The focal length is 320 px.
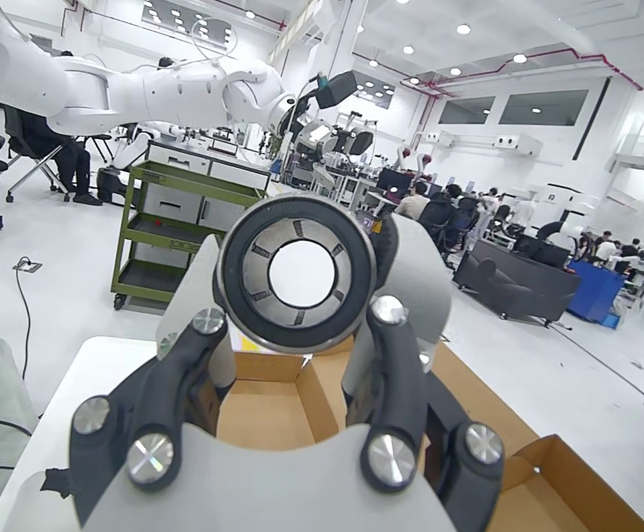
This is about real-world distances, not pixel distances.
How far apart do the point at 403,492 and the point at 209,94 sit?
0.603 metres

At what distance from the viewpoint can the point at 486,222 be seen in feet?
14.310

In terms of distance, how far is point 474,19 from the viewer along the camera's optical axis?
15.301 feet

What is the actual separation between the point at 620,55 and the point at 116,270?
633.5 centimetres

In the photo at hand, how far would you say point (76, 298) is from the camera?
57.50 inches

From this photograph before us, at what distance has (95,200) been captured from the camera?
247.7cm

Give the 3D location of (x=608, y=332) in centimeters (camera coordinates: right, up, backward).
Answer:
(362.8, -84.0, -424.9)

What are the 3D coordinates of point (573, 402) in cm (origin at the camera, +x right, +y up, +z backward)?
(175.7, -95.1, -237.1)

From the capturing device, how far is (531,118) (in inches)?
237.47

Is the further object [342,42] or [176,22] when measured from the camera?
[176,22]

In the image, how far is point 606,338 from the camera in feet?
13.092

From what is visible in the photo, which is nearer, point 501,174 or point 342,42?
point 342,42

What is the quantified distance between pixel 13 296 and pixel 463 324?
322.1cm

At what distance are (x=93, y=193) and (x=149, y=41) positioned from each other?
15.612 ft

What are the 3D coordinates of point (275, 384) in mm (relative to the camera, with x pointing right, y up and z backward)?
(-96, -238, -660)

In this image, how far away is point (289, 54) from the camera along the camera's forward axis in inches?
223.44

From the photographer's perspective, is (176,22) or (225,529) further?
(176,22)

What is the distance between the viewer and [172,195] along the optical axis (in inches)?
66.39

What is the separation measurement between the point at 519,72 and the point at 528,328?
514.4 centimetres

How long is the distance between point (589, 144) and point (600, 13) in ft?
7.383

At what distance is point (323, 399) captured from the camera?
0.592 meters

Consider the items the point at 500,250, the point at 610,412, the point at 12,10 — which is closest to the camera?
the point at 610,412

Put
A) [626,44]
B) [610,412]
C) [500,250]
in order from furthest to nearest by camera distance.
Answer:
[626,44], [500,250], [610,412]
